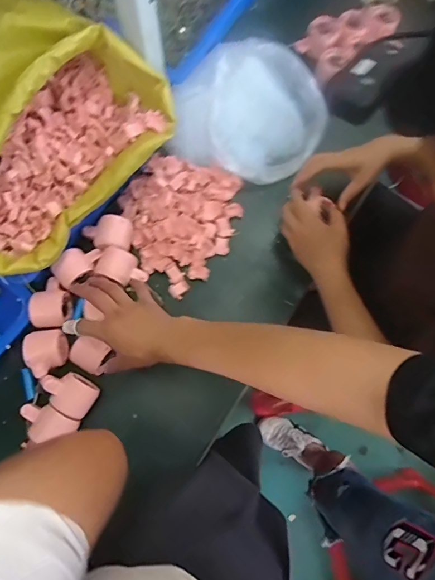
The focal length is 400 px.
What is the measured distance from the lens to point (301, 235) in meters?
0.616

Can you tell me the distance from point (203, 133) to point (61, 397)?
47.1cm

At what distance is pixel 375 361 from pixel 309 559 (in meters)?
1.092

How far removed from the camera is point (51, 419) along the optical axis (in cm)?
58.7

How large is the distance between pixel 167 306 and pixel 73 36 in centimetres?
40.9

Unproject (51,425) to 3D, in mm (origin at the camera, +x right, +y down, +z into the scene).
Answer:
(-236, 193, 579)

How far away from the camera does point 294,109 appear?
0.735 m

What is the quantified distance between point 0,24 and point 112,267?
352 millimetres

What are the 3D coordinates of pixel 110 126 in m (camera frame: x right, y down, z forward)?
(-0.178, -0.270, 0.674)

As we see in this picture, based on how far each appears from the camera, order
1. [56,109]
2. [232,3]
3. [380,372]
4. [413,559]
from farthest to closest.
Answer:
[232,3] > [56,109] > [413,559] > [380,372]

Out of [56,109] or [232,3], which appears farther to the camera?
[232,3]

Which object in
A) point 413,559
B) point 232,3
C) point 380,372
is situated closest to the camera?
point 380,372

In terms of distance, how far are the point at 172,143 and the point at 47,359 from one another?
1.393ft

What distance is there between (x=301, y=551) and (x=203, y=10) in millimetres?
1390

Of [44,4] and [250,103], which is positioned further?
[250,103]

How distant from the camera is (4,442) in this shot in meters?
0.612

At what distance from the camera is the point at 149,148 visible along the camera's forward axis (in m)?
0.651

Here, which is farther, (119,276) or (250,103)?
(250,103)

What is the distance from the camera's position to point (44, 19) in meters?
0.568

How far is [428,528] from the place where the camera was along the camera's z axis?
1.881ft

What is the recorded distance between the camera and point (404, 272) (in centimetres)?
52.4

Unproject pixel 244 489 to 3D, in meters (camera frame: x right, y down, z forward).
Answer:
(0.038, 0.282, 0.570)

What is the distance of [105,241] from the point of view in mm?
660
